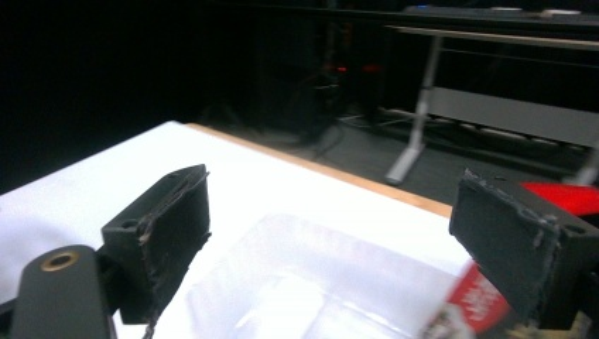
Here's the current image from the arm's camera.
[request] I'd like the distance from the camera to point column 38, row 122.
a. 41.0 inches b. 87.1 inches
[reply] a. 41.0 inches
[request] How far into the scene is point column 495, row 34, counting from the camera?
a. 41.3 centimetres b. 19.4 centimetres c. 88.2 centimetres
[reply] c. 88.2 centimetres
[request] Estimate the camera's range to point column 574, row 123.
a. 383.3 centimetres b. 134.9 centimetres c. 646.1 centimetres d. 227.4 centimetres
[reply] b. 134.9 centimetres
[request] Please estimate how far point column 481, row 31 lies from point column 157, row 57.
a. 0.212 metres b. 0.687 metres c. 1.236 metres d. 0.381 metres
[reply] c. 1.236 metres
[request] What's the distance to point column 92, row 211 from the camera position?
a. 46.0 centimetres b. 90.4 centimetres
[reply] a. 46.0 centimetres
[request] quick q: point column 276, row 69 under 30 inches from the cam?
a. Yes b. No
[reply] b. No
